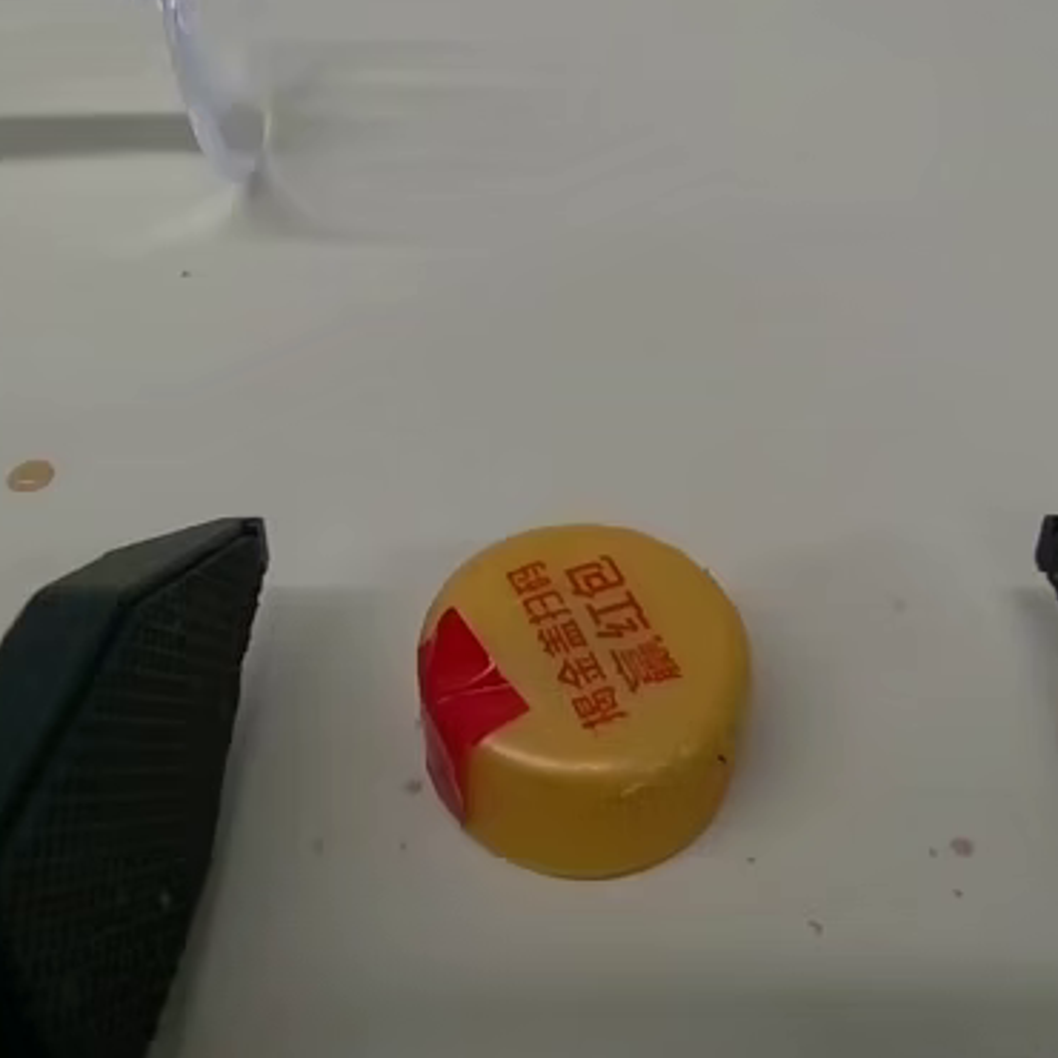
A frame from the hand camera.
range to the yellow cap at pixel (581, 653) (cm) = 9.5
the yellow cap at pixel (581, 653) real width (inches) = 1.1
